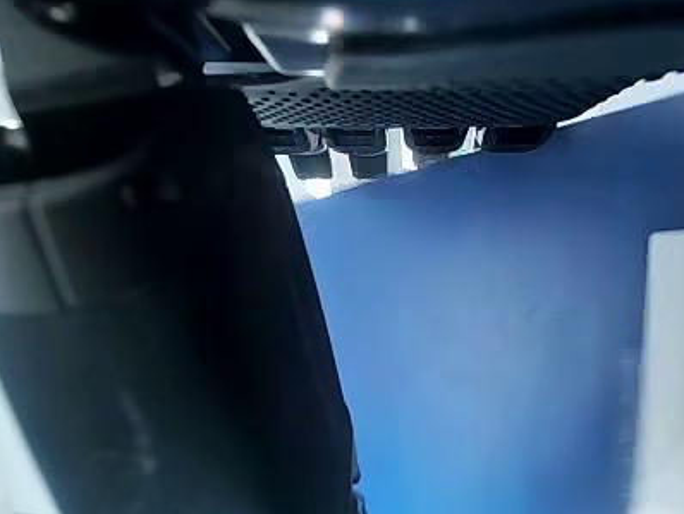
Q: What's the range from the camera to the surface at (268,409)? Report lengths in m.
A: 0.063 m.
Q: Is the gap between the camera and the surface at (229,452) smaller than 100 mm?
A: Yep.
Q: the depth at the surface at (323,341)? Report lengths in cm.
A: 7.5 cm.
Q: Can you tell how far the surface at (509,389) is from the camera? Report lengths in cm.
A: 15.2 cm.
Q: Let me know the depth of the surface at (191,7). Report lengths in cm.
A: 5.3 cm.
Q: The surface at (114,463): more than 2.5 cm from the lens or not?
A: Yep.
